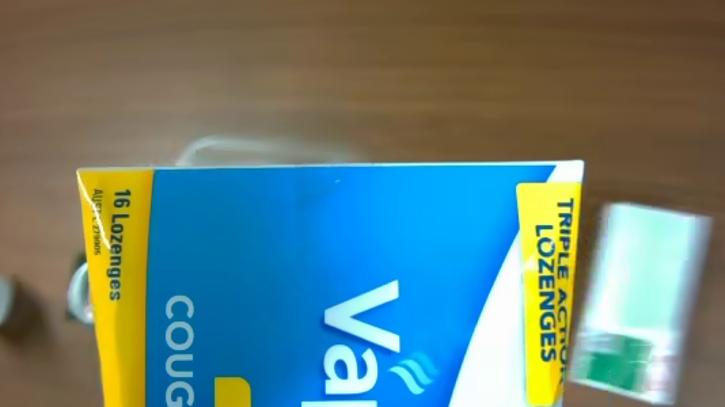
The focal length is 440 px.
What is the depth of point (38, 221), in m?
0.451
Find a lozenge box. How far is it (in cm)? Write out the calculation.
Pixel: (336, 338)
Edges: (95, 331), (570, 323)
Size in the image = √((570 − 95)² + (331 − 323)²) = 475 px
True size ≈ 7.4 cm
Distance = focal length × true size ÷ size in the image = 440 × 7.4 ÷ 475 = 6.9 cm
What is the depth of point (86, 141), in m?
0.453
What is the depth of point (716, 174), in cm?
30.3
